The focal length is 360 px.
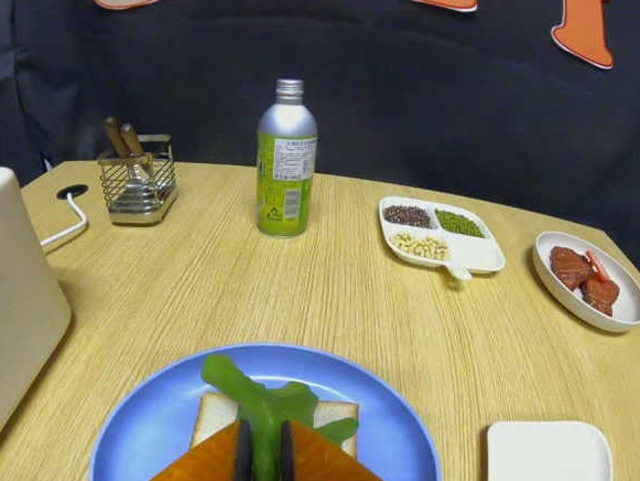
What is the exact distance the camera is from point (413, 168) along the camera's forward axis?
668 mm

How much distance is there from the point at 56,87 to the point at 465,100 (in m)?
0.925

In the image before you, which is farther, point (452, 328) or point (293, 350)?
point (452, 328)

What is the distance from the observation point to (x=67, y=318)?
245mm

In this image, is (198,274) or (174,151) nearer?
(198,274)

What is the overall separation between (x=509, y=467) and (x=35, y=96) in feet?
3.699

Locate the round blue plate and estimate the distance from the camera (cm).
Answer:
[150, 431], 17.5 cm

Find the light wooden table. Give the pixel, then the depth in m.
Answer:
(326, 299), 0.339 m

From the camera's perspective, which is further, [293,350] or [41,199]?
[41,199]

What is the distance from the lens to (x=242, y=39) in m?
0.565

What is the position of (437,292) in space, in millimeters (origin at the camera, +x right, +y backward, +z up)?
(127, -369, -61)

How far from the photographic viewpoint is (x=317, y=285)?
358 mm

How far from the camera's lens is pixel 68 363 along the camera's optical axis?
22.1 cm

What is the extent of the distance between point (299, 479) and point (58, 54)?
1016 mm

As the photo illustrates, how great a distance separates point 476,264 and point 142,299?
1.213 ft

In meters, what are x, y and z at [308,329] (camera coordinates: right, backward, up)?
(-0.008, -0.301, -0.087)

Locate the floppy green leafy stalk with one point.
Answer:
(260, 396)

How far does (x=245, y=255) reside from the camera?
390 millimetres

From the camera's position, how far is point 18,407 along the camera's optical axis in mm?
170

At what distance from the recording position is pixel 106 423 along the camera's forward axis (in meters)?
0.155
